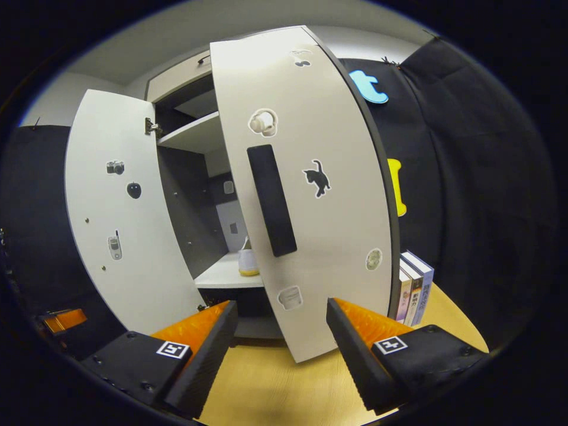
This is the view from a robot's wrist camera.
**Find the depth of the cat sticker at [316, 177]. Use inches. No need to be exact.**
12

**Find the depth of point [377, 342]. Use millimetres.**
63

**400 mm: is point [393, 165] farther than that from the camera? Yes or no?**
yes

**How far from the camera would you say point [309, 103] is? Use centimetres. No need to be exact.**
28

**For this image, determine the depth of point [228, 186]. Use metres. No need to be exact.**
0.66

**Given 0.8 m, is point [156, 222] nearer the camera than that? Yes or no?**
yes

